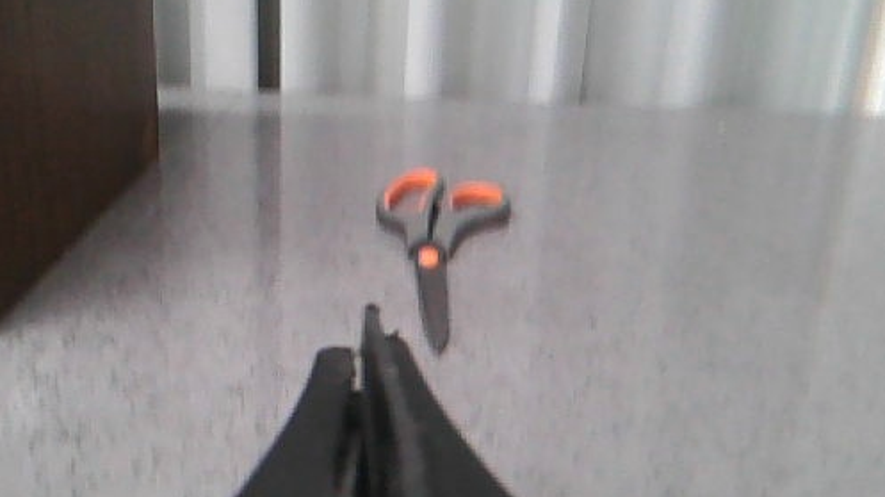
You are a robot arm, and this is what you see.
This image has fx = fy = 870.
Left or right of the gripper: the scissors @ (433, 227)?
right
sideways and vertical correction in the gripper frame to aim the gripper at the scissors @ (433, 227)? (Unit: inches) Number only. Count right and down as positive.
1.6, 5.1
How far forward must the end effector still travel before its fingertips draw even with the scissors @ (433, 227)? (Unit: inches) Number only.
13.7
